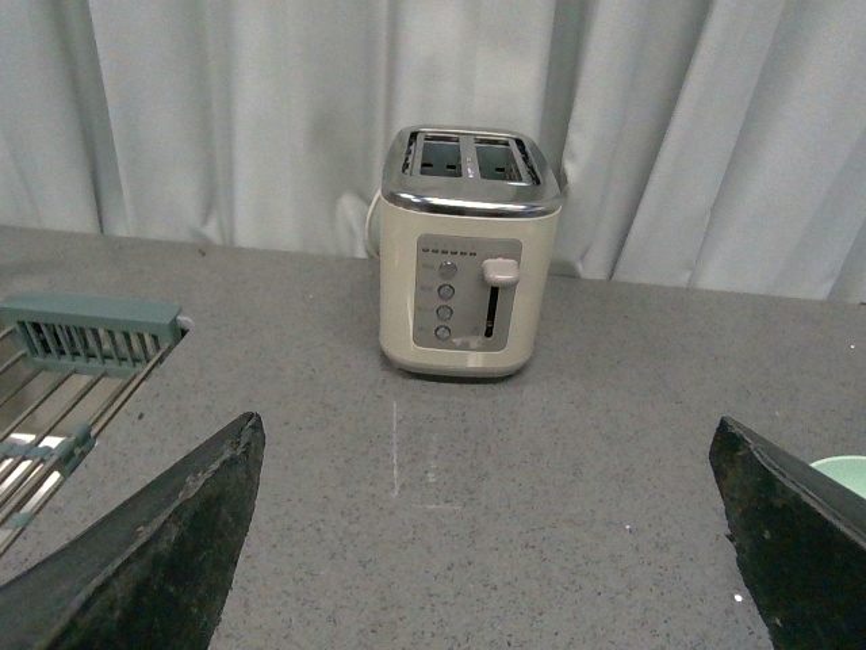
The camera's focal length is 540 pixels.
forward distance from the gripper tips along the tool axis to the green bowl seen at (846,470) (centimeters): 21
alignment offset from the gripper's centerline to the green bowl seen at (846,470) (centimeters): right by 29; down by 21
